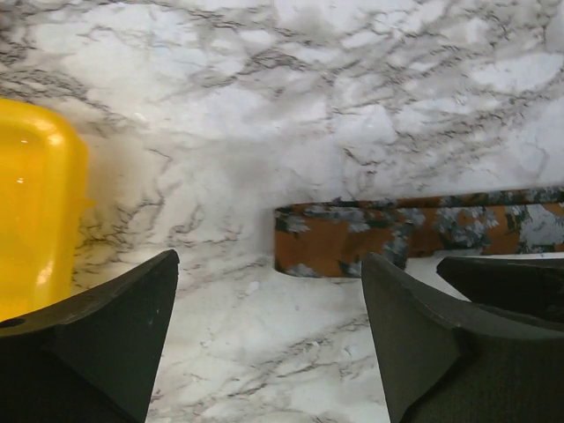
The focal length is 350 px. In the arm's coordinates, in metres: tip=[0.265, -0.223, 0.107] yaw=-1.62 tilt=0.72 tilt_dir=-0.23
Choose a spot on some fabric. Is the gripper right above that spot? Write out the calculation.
Fabric: pixel (323, 240)
Spot straight below the gripper: (253, 220)
Gap right in the picture ≈ 0.039 m
Gap up in the picture ≈ -0.005 m
Picture right, in the arm's axes = (cos(yaw), sin(yaw)) = (cos(-1.62), sin(-1.62)) = (-0.049, -0.999)
Picture up, in the arm's axes = (-sin(yaw), cos(yaw)) = (0.999, -0.049)
Move = gap right × picture right + gap up × picture up = 0.039 × (-0.049, -0.999) + (-0.005) × (0.999, -0.049) = (-0.007, -0.039) m
Goal = tip + move = (0.265, -0.223) + (-0.007, -0.039) = (0.258, -0.262) m
Length of the move = √((-0.007)² + (-0.039)²) = 0.040 m
Lined up (within 0.02 m)? 0.040 ≥ 0.02, so no
